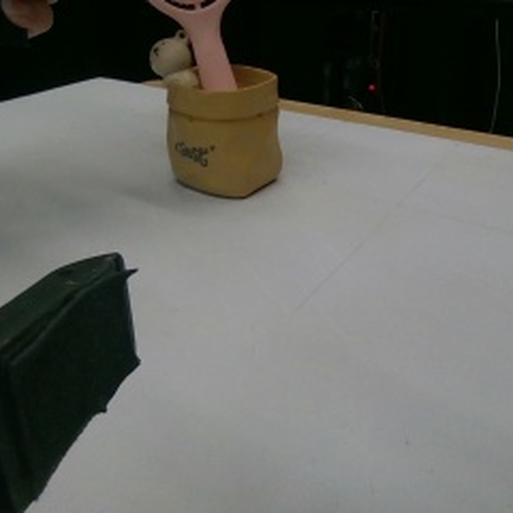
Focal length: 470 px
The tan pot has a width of 0.078 metres.
